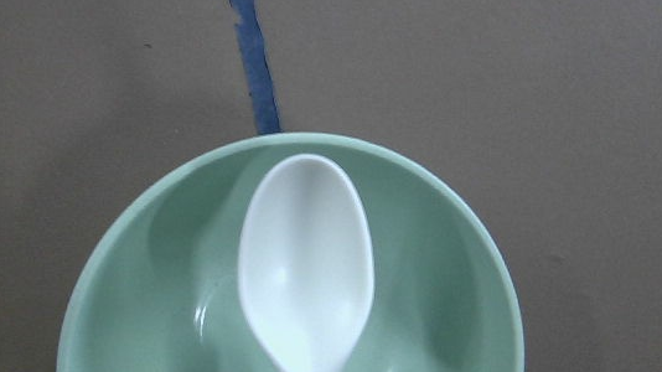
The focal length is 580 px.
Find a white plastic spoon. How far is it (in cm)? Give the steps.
Position in the image: (304, 268)
Edge pixels: (251, 329), (363, 329)
Size in pixels = 363 - 251 = 112 px
Actual size ~ 2.9 cm
Depth = focal length * actual size / size in pixels = 580 * 2.9 / 112 = 15.0 cm
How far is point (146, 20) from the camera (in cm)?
20.9
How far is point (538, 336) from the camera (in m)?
0.24
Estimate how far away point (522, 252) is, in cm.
23.5
